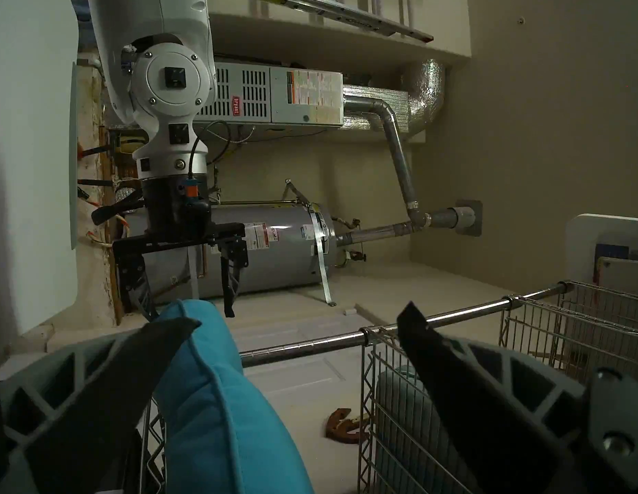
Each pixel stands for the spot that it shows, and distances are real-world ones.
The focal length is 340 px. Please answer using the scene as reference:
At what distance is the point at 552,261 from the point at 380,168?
5.298 feet

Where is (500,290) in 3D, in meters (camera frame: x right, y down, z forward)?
(1.335, 0.320, 2.422)

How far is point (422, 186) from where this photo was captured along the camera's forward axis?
10.274 feet

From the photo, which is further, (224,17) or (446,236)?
(446,236)

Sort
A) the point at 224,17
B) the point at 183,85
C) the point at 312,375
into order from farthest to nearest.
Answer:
the point at 224,17
the point at 312,375
the point at 183,85

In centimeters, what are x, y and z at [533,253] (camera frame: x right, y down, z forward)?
(146.6, 5.0, 222.0)

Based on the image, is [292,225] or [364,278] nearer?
[292,225]

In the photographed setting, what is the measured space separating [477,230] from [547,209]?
595 mm

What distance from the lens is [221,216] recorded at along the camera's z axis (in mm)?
2138

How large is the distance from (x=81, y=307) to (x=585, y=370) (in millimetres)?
2216

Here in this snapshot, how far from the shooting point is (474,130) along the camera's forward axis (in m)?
2.55

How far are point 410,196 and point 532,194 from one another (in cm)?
81.7

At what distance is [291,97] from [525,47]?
1.64m

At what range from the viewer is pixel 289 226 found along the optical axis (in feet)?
7.45

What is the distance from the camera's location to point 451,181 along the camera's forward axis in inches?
111.24

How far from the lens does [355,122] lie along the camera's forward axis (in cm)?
236.8

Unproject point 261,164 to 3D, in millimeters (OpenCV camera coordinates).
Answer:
(-456, -676, 2649)

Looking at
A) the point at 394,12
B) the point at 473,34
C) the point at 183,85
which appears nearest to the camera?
the point at 183,85

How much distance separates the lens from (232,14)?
173.2 centimetres

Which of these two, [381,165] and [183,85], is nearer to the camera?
[183,85]

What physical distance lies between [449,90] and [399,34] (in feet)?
2.50

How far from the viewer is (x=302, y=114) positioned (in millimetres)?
2016

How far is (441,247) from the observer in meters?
2.99
